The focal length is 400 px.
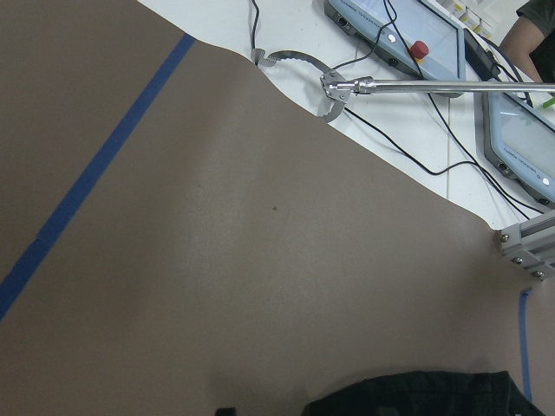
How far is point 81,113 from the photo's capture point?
265 mm

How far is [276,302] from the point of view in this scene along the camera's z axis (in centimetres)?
27.5

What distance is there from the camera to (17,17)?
27.2 cm

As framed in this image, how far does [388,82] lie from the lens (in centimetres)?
59.0

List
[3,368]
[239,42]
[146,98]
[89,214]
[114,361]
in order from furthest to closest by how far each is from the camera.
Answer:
[239,42] → [146,98] → [89,214] → [114,361] → [3,368]

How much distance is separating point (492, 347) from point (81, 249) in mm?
344

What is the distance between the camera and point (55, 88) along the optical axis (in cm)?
26.3

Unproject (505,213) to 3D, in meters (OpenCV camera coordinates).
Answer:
(0.375, 0.005, 0.665)

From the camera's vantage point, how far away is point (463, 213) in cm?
42.0

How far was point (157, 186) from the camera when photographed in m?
0.27

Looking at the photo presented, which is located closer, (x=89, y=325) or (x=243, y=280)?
(x=89, y=325)

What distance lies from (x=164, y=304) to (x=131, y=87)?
0.524ft

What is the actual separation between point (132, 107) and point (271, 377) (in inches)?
8.09

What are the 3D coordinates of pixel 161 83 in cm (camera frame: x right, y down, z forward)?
(-8.8, -9.6, 30.7)

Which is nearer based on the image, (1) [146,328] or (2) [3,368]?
(2) [3,368]

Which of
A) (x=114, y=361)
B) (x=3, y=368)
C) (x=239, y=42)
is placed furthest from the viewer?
(x=239, y=42)

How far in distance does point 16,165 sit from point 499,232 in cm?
43.9

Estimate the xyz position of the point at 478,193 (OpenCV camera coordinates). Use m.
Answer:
(0.324, -0.027, 0.653)

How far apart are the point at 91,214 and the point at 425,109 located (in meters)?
0.60

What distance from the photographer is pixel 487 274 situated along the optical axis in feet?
1.31

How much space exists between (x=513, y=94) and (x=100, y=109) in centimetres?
83.8

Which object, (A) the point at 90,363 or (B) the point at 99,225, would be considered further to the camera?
(B) the point at 99,225

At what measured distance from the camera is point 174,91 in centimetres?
30.9
